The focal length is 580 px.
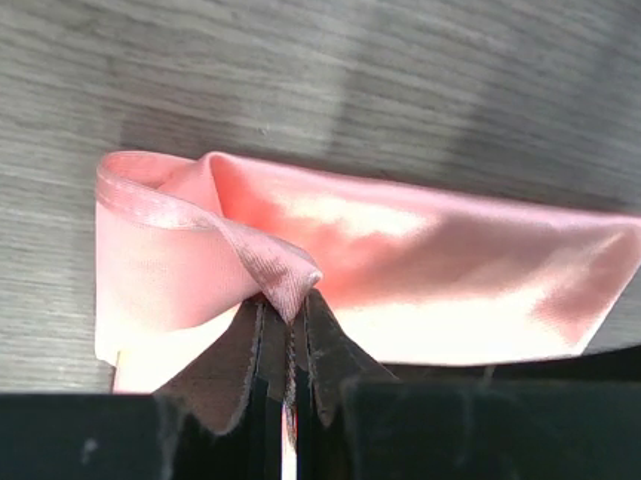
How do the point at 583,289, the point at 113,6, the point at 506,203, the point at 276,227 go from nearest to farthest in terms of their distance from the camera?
1. the point at 113,6
2. the point at 276,227
3. the point at 506,203
4. the point at 583,289

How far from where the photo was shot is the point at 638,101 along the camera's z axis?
18.0cm

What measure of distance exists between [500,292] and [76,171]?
0.474ft

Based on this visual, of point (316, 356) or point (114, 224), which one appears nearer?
point (316, 356)

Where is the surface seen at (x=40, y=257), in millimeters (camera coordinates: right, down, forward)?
(-75, 5, 153)

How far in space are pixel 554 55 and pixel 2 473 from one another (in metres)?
0.17

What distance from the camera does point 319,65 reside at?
0.14 metres

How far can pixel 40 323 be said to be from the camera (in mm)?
166

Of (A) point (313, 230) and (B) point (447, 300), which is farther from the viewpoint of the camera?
(B) point (447, 300)

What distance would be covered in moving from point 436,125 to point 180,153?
0.234 ft

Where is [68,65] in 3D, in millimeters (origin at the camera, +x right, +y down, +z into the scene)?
(-57, -39, 128)

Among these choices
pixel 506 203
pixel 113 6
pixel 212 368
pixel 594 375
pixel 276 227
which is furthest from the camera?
pixel 506 203

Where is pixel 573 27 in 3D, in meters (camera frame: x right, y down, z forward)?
(0.069, -0.058, 0.159)

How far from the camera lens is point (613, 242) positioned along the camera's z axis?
0.20 m

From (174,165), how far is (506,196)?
4.12 inches

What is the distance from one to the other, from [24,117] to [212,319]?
66mm

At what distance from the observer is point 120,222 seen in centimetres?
14.3

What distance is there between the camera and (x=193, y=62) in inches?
5.35

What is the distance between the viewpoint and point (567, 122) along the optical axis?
0.579ft

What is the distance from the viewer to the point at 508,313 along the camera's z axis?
0.21 meters

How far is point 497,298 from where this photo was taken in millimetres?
208

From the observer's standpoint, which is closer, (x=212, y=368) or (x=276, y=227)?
(x=212, y=368)

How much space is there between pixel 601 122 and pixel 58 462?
18.6 cm
